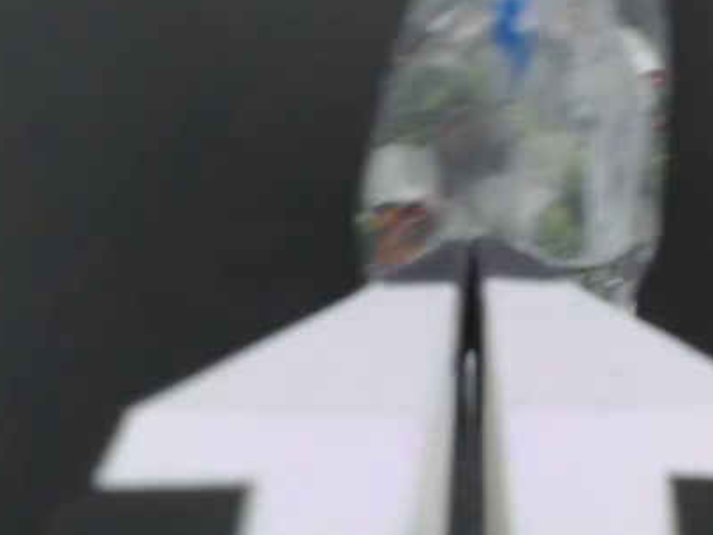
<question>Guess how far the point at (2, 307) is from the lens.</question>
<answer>32.2 cm</answer>
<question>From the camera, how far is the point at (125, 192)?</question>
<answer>34.2 cm</answer>
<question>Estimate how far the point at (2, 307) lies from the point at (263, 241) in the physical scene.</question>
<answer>7.3 cm</answer>
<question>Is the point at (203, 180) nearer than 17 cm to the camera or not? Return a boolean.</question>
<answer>false</answer>
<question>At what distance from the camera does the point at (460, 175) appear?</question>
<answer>29.5 cm</answer>
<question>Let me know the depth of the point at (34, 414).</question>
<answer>30.3 cm</answer>
